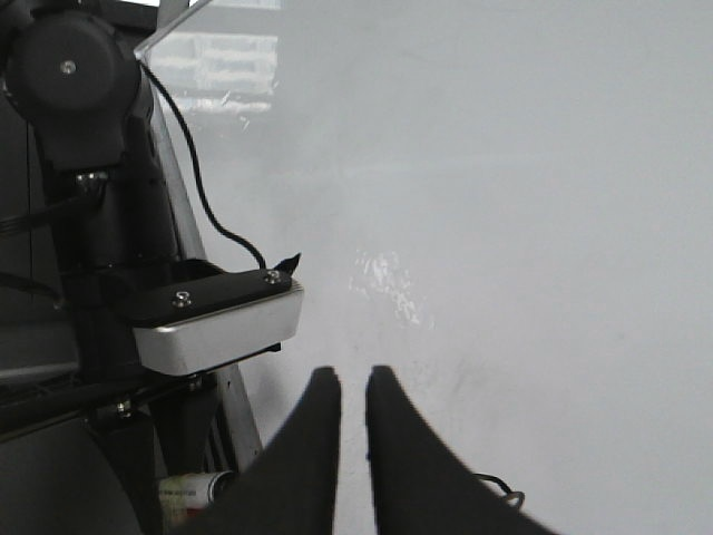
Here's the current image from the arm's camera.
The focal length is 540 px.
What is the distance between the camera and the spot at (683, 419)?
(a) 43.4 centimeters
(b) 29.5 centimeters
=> b
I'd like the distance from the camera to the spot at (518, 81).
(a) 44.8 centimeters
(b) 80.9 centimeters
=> a
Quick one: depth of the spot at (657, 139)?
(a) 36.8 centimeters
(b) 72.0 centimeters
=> a
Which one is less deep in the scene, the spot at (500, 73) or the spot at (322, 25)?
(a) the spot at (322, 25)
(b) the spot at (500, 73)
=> b
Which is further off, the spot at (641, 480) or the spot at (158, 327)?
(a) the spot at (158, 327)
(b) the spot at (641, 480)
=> b
